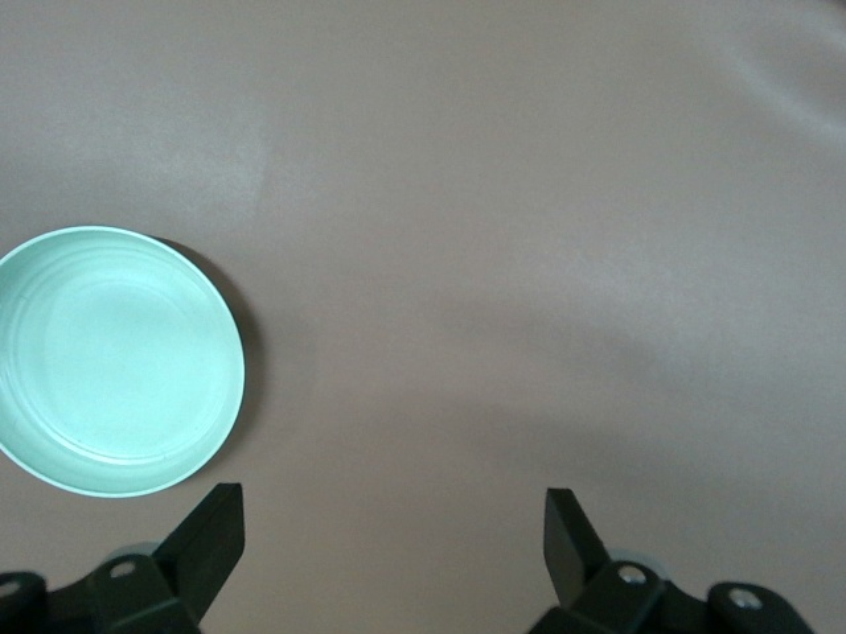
From the jaws, how far left or right is the mint-green round plate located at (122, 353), in millimeters? Format: JSON Positive means right.
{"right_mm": -221}
Tell me the distance between the camera and the mint-green round plate. Answer in millimeters. Format: JSON
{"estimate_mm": 385}
In the gripper frame, how far must I translate up or down so I'm aligned with the mint-green round plate, in millimeters? Format: JSON Use signs: + is down.
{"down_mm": -20}
